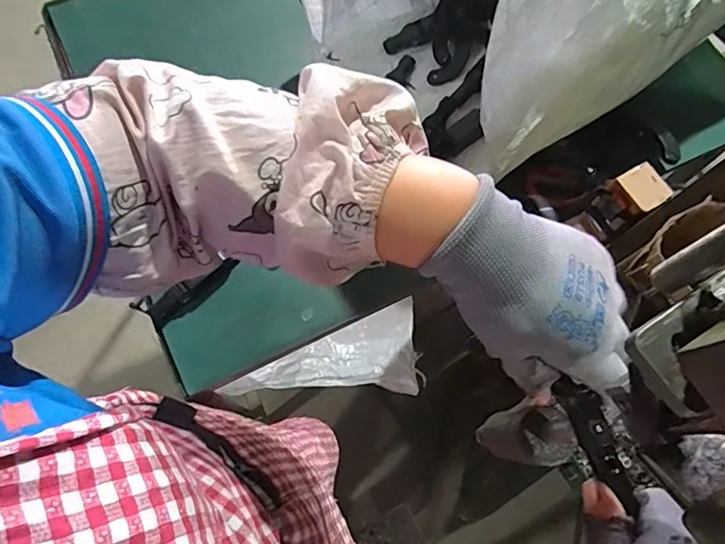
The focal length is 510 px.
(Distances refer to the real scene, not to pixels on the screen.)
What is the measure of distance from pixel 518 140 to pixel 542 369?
0.294 meters

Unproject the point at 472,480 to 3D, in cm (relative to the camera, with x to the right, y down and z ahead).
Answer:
(25.0, 47.4, 116.4)

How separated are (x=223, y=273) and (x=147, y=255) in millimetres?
332

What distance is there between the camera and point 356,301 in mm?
612

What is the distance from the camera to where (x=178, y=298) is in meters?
0.582

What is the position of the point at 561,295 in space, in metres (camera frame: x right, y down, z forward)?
(0.104, 0.012, 0.268)

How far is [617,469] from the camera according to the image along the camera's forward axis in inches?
11.45

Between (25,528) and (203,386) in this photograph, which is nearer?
(25,528)

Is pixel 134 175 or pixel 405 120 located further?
pixel 405 120

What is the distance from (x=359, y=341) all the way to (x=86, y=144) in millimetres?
766

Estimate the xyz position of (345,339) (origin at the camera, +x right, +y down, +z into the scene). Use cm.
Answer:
(-3.2, 12.6, 96.2)

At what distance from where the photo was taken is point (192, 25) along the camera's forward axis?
0.833 m

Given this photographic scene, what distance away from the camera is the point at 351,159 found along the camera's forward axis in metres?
0.257

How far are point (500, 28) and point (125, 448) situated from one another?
1.362 ft

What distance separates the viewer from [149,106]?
0.256 metres

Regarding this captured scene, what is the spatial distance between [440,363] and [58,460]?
1079mm

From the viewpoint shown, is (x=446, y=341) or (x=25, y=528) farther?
(x=446, y=341)

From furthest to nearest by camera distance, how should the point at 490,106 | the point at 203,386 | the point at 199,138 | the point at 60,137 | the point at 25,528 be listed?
the point at 203,386
the point at 490,106
the point at 199,138
the point at 60,137
the point at 25,528

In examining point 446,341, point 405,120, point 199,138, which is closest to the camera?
point 199,138

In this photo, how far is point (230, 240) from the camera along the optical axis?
0.945 ft

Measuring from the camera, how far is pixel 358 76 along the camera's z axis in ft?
0.897

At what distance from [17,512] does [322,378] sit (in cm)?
77.8

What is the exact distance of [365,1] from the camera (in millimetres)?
730
